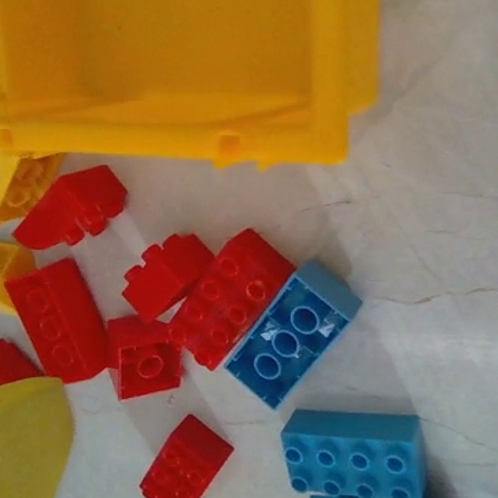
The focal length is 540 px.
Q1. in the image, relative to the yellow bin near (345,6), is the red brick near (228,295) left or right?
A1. left

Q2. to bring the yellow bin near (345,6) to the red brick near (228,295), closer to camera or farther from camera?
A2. farther

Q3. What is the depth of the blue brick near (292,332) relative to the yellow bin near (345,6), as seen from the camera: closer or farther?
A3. farther

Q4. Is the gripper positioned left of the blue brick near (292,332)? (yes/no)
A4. no

